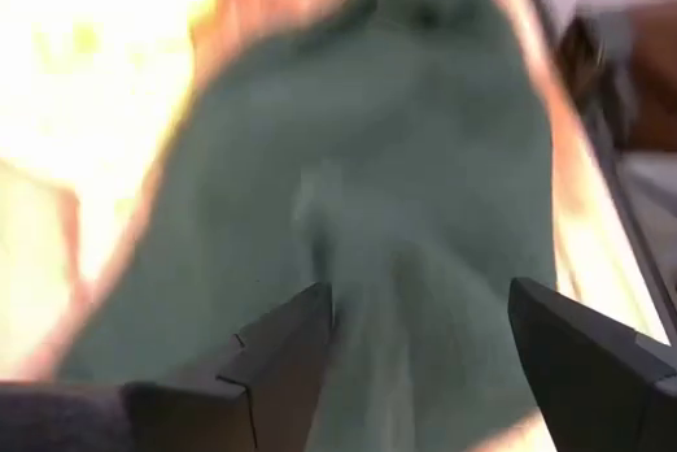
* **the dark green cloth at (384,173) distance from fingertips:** 19.2 centimetres
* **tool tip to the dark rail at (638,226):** 25.7 centimetres
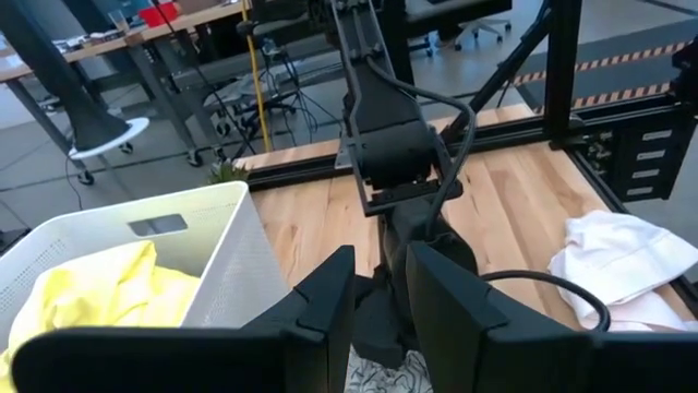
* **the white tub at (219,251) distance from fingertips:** 24.5 centimetres
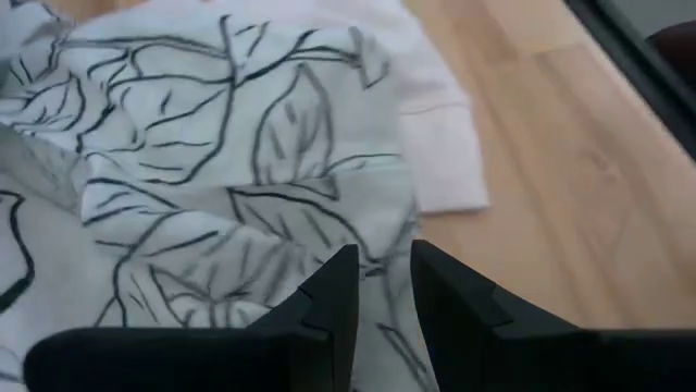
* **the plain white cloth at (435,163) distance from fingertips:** 5.0 centimetres
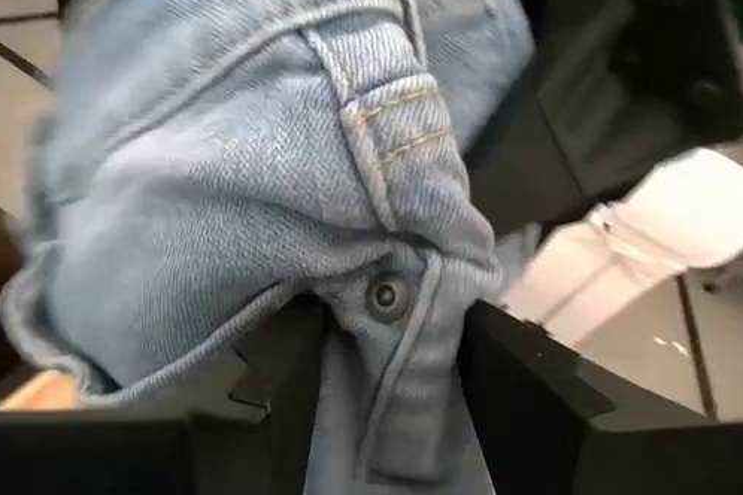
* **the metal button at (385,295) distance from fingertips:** 1.8 centimetres
